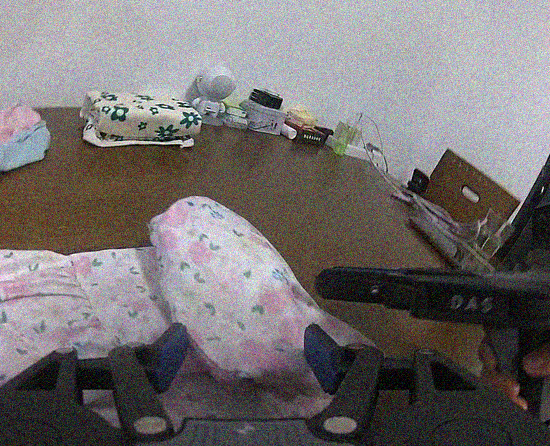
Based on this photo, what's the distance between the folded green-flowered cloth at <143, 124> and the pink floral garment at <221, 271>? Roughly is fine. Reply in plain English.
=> 331 mm
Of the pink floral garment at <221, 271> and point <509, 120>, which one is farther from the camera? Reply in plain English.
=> I'd go with point <509, 120>.
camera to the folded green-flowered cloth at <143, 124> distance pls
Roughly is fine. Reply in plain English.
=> I'd say 426 mm.
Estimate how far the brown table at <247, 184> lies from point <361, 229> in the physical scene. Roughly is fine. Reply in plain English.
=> About 180 mm.
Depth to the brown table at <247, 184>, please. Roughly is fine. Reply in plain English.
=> 455 mm or so.
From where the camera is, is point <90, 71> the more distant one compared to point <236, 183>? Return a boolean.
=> true
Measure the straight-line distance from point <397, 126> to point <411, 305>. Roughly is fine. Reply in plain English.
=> They're about 1287 mm apart.
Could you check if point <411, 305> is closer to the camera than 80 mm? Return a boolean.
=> false
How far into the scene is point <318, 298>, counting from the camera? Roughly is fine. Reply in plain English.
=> Point <318, 298> sits about 290 mm away.
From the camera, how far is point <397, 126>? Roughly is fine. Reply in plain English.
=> About 1270 mm.
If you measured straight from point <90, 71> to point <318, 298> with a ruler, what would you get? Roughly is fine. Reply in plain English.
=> Close to 591 mm.
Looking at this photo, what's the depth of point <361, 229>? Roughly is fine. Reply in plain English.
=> Maybe 474 mm.
